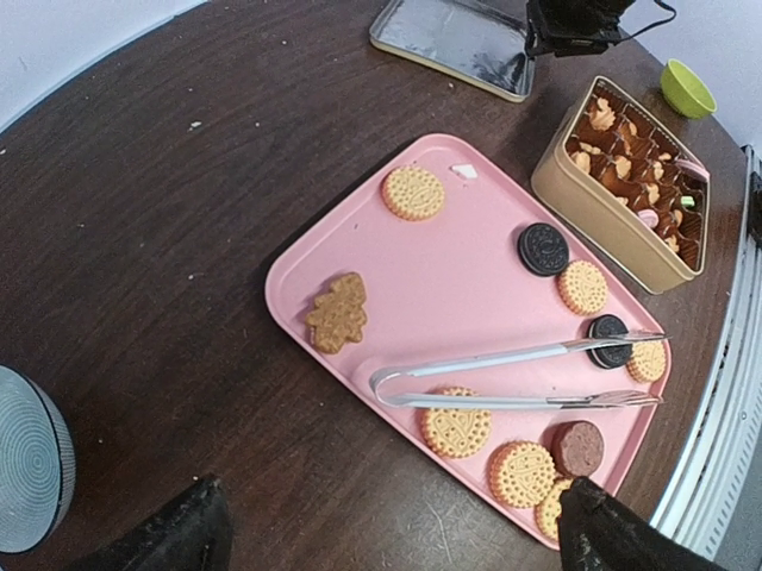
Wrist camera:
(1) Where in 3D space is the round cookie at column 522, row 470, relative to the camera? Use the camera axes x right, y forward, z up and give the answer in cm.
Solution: (8.9, 24.7, -11.8)
